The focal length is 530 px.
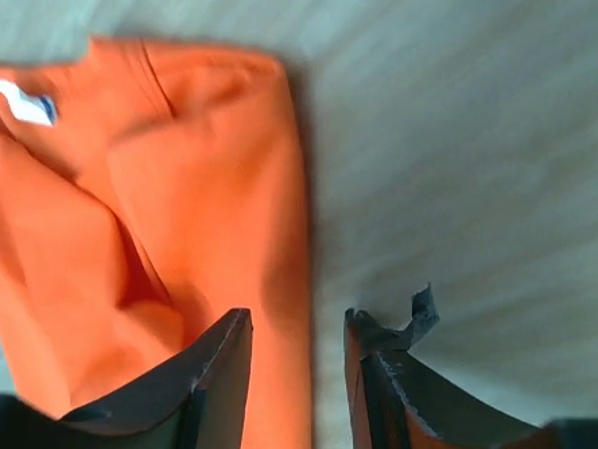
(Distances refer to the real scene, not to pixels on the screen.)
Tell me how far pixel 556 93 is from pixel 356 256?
0.064m

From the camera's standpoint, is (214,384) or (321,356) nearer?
(214,384)

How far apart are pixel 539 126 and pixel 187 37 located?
0.101 meters

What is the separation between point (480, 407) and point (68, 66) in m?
0.178

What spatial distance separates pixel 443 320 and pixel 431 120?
0.050 meters

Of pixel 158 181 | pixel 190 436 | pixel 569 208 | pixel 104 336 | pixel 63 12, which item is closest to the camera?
pixel 190 436

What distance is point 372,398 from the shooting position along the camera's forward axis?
98 millimetres

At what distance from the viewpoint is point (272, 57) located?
0.449ft

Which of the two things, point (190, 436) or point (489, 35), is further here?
point (489, 35)

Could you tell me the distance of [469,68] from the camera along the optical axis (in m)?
0.111

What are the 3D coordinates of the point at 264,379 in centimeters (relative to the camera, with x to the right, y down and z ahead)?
(-1.1, 5.0, 16.7)

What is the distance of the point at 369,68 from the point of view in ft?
0.409

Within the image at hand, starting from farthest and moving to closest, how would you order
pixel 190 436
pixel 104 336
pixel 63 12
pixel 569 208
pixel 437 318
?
pixel 104 336 > pixel 63 12 > pixel 437 318 > pixel 569 208 > pixel 190 436

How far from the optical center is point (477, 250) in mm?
121

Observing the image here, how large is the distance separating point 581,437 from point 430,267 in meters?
0.100

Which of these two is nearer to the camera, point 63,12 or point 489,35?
point 489,35

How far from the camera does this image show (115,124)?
0.607 feet

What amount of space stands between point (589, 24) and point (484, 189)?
37 millimetres

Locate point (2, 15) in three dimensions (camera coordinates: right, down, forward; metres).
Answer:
(-0.118, -0.083, 0.216)

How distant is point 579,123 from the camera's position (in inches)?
3.97

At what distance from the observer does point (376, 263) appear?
14.0cm

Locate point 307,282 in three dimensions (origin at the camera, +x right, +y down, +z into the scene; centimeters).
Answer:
(0.3, 1.7, 15.4)

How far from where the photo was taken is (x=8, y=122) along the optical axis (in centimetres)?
22.5
